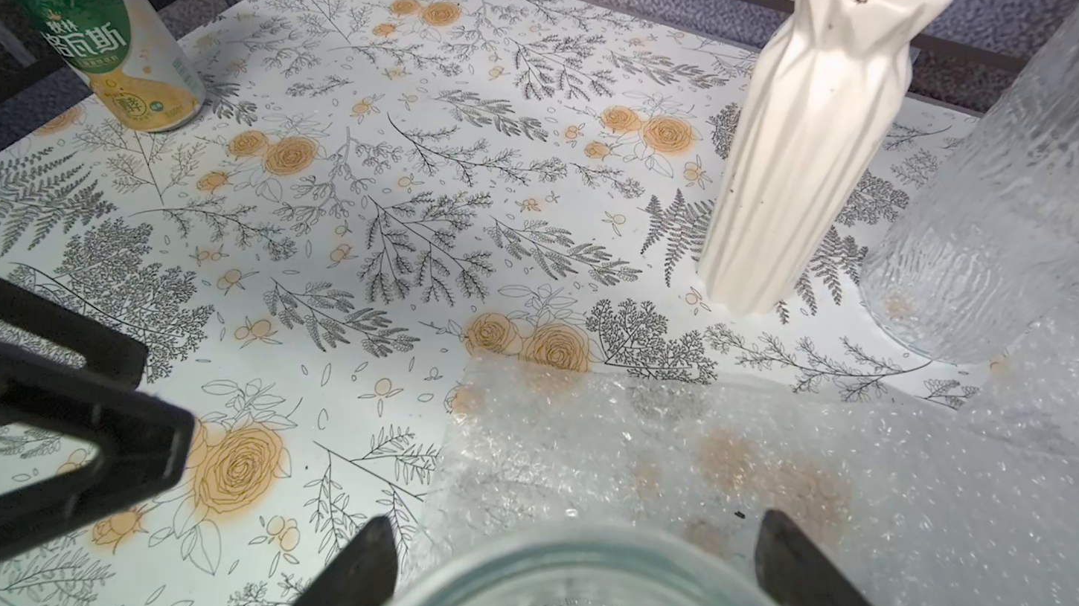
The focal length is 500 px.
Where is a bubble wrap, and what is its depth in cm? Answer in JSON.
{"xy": [1052, 529], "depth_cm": 23.7}
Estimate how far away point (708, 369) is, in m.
0.287
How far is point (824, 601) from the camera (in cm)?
7.3
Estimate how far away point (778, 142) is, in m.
0.210
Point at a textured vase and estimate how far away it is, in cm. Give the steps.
Pixel: (829, 83)
Opposite edges: (749, 89), (875, 150)
Size in pixels = √((875 - 749)² + (150 - 89)²) = 140 px
True size ≈ 5.6 cm
Distance = focal length × true size / size in pixels = 500 × 5.6 / 140 = 20.0 cm
